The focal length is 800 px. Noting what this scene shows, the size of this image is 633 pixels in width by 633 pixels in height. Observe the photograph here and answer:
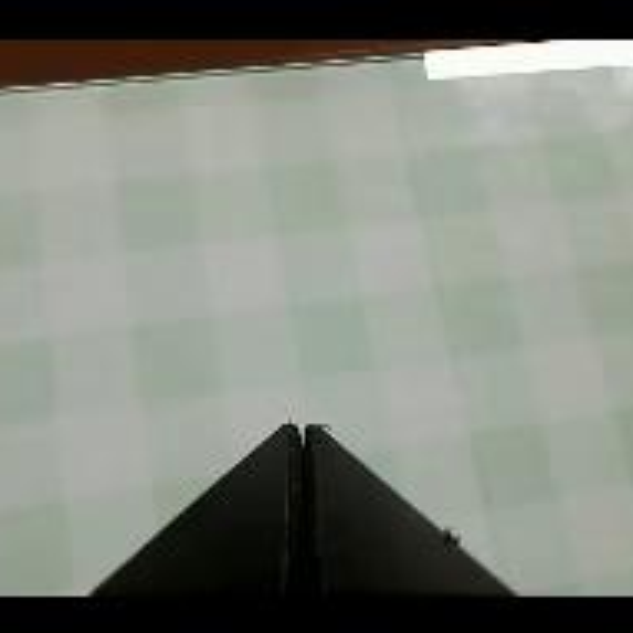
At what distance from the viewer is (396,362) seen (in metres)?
0.397

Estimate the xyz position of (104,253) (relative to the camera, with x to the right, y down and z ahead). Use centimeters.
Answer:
(-10.5, -3.1, 39.5)

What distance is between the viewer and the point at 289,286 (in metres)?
0.401

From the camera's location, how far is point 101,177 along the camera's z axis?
0.407 meters

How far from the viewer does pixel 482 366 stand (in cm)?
40.2

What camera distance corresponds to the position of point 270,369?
1.273ft

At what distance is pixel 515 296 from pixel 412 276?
5.5cm

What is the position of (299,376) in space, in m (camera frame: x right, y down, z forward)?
(-0.008, 0.029, 0.389)

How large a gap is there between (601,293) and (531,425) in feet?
0.273

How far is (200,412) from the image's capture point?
378 mm

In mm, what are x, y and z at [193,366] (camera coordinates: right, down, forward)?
(-59, 24, 384)

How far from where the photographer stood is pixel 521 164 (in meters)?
0.438

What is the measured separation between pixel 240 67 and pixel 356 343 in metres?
0.165

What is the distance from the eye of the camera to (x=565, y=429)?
39.8 cm

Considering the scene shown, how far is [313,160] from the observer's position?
1.389 feet

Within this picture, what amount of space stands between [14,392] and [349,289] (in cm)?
16.9

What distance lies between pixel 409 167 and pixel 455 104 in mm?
49

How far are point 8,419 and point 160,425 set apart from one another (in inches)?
2.75
